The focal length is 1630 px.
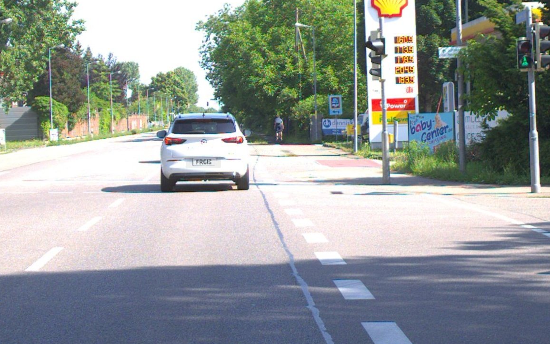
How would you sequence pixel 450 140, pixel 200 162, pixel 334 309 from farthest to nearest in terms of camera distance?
pixel 450 140 → pixel 200 162 → pixel 334 309

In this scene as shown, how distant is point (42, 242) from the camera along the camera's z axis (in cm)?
2025

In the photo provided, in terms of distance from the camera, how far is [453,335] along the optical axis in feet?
38.2

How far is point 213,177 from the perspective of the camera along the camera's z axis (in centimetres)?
3264

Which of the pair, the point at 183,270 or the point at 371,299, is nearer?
the point at 371,299

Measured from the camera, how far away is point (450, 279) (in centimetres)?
1531

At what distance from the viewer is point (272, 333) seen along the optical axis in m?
11.6

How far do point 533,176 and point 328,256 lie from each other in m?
18.8

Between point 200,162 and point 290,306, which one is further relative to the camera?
point 200,162

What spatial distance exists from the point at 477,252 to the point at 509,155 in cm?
2009

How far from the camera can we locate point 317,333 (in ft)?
38.1

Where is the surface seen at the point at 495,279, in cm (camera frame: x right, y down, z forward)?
(205, 100, 1525)

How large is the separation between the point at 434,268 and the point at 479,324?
13.6ft

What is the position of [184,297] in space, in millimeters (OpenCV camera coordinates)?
(-774, 1070, 14006)

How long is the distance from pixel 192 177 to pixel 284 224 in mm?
9430

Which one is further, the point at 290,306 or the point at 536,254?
the point at 536,254

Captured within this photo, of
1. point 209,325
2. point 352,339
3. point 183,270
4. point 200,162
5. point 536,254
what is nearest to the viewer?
point 352,339

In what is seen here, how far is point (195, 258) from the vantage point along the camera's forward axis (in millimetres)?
17818

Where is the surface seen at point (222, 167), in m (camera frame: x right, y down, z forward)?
(-1.05, -0.09, 32.42)

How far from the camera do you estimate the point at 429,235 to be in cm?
2012

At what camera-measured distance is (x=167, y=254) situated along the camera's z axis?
18.3 meters

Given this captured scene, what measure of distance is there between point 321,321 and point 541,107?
2590cm

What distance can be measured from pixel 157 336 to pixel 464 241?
8368mm
